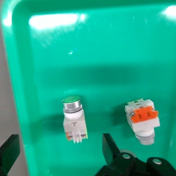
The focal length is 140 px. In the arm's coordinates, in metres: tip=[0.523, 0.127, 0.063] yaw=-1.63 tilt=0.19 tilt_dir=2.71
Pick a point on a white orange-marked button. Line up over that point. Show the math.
White orange-marked button: pixel (142, 119)
Spot straight below the gripper: (64, 127)
Offset right in the image: about 0.109 m
Offset up in the image: about 0.010 m
Image right, in the arm's axes = (cos(yaw), sin(yaw)) = (cos(-1.63), sin(-1.63)) = (-0.059, -0.998)
Image up, in the arm's axes = (-sin(yaw), cos(yaw)) = (0.998, -0.059)
Move = offset right * image right + offset up * image up = 0.109 * (-0.059, -0.998) + 0.010 * (0.998, -0.059) = (0.004, -0.109) m
New position = tip + move = (0.523, 0.127) + (0.004, -0.109) = (0.527, 0.018) m
Distance to move = sqrt(0.004^2 + (-0.109)^2) = 0.109 m
Lined up before the move (within 0.02 m)? 0.109 >= 0.02, so no
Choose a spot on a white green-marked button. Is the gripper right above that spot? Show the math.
White green-marked button: pixel (74, 119)
Spot straight below the gripper: (64, 127)
Offset right in the image: about 0.013 m
Offset up in the image: about 0.011 m
Image right, in the arm's axes = (cos(yaw), sin(yaw)) = (cos(-1.63), sin(-1.63)) = (-0.059, -0.998)
Image up, in the arm's axes = (-sin(yaw), cos(yaw)) = (0.998, -0.059)
Move = offset right * image right + offset up * image up = 0.013 * (-0.059, -0.998) + 0.011 * (0.998, -0.059) = (0.010, -0.014) m
New position = tip + move = (0.523, 0.127) + (0.010, -0.014) = (0.533, 0.113) m
Distance to move = sqrt(0.010^2 + (-0.014)^2) = 0.017 m
Lined up (within 0.02 m)? 0.017 < 0.02, so yes
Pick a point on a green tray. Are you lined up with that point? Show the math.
Green tray: pixel (98, 55)
Spot straight below the gripper: (64, 127)
Offset right in the image: about 0.047 m
Offset up in the image: about 0.097 m
Image right, in the arm's axes = (cos(yaw), sin(yaw)) = (cos(-1.63), sin(-1.63)) = (-0.059, -0.998)
Image up, in the arm's axes = (-sin(yaw), cos(yaw)) = (0.998, -0.059)
Move = offset right * image right + offset up * image up = 0.047 * (-0.059, -0.998) + 0.097 * (0.998, -0.059) = (0.094, -0.053) m
New position = tip + move = (0.523, 0.127) + (0.094, -0.053) = (0.617, 0.074) m
Distance to move = sqrt(0.094^2 + (-0.053)^2) = 0.108 m
Lined up (within 0.02 m)? 0.108 >= 0.02, so no
